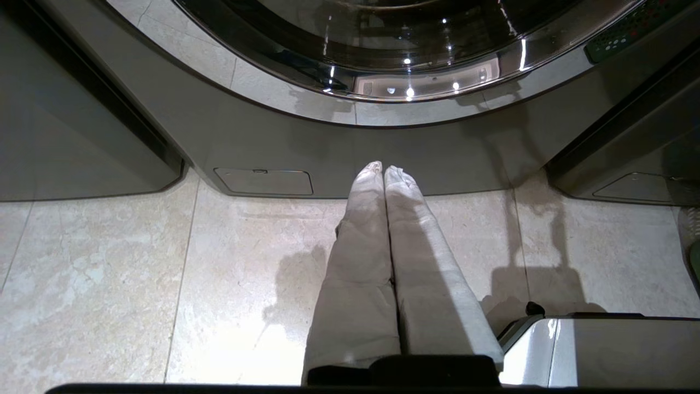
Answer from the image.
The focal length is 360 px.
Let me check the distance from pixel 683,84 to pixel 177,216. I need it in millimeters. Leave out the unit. 834
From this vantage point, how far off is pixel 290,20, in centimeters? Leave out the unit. 35.0
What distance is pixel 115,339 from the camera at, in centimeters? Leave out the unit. 63.7
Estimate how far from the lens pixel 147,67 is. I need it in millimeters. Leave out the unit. 374
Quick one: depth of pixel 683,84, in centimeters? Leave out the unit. 44.3
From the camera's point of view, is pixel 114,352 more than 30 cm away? yes
